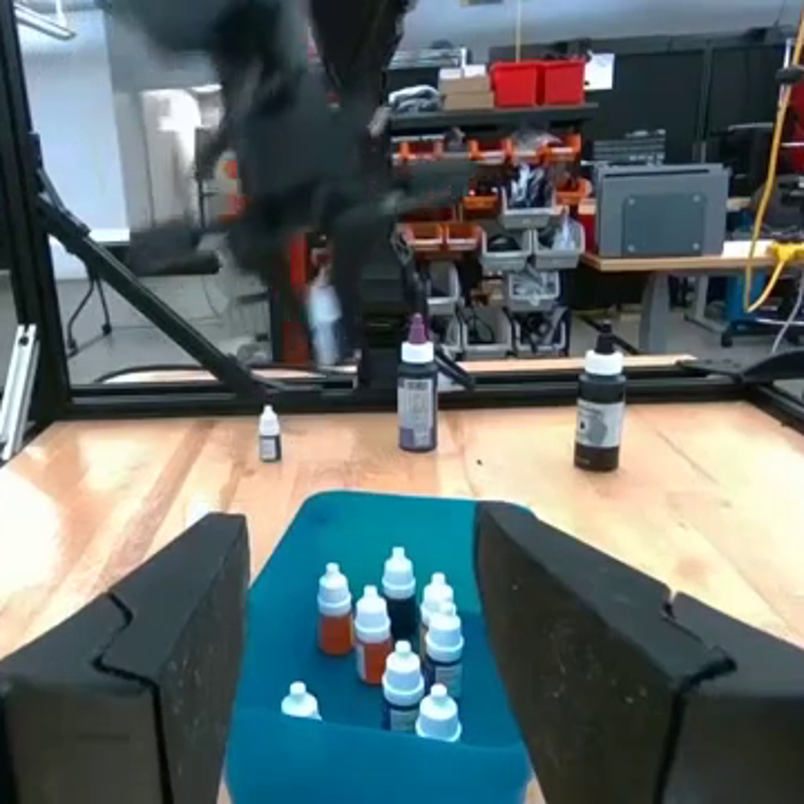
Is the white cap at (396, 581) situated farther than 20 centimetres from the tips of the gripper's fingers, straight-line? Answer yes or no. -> yes
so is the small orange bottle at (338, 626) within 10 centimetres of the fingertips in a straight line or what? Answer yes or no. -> no
